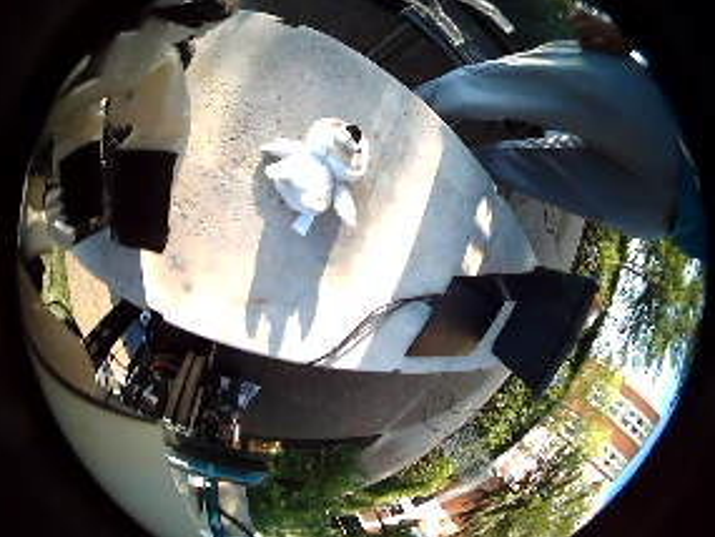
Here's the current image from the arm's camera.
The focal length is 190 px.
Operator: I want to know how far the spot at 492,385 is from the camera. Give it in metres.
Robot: 2.596 m
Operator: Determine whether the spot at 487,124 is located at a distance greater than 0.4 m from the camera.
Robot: yes
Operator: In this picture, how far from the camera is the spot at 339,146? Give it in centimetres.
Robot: 19.3 cm
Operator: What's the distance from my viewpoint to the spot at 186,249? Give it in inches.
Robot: 9.1 in
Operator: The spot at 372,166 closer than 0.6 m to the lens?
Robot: yes
